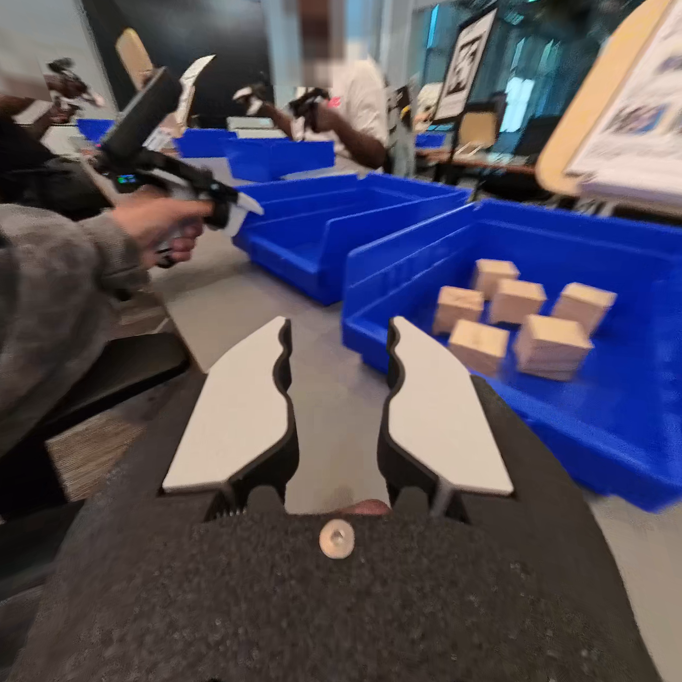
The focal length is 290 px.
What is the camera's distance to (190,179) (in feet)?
1.073

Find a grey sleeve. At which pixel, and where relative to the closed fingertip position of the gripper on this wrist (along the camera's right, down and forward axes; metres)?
[112,245], offset (-0.217, -0.081, 0.129)

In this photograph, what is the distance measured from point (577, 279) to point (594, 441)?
0.921ft

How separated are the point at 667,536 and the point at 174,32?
424.3cm

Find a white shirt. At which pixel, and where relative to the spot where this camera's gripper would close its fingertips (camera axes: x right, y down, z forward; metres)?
[354,109], offset (0.054, -0.889, 0.969)

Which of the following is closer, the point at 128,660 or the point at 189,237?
the point at 128,660

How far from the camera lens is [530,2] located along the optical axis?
4081mm

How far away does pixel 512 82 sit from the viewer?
452.9 centimetres

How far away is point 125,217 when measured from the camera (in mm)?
290

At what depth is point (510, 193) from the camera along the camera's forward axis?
2.529 metres

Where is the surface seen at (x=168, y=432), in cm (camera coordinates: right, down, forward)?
(-4.3, 2.3, 7.2)

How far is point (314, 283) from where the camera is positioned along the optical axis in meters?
0.314

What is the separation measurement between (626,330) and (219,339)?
41.5 cm

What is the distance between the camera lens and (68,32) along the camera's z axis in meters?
2.975

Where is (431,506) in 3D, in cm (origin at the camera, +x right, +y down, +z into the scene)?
(2.1, 3.8, 6.6)

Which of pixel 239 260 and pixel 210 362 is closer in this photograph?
pixel 210 362

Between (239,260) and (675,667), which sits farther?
(239,260)

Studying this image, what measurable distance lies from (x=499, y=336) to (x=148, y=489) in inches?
9.62

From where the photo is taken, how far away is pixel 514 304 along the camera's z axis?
29.8 centimetres
